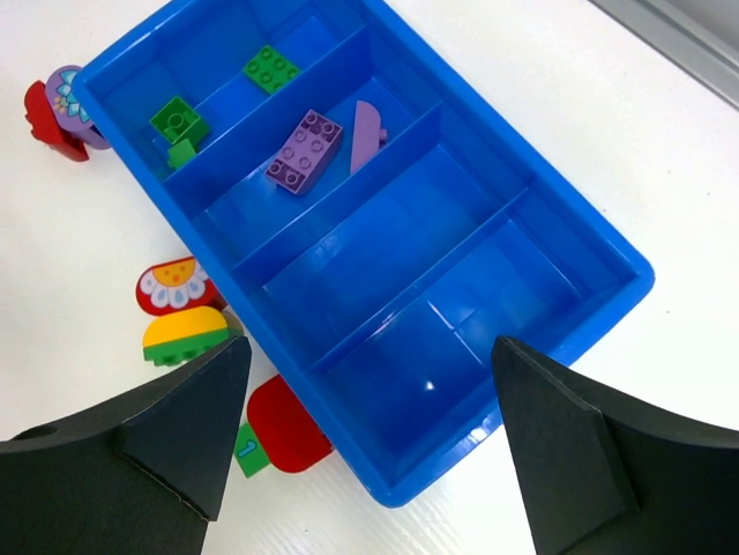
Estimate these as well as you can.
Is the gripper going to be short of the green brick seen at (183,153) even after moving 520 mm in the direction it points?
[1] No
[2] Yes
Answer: [1]
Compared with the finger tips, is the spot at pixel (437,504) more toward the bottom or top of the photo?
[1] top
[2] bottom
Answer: [2]
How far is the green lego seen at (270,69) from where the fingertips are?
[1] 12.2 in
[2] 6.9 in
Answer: [1]
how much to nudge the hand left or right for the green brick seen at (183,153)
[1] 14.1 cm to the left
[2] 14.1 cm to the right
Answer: [1]
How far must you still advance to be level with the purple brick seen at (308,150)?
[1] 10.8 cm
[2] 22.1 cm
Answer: [2]
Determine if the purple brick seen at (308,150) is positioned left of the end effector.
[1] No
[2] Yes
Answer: [2]
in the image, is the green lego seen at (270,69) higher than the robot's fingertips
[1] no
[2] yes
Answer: [2]
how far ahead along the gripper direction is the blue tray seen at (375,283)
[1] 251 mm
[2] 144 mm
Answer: [2]
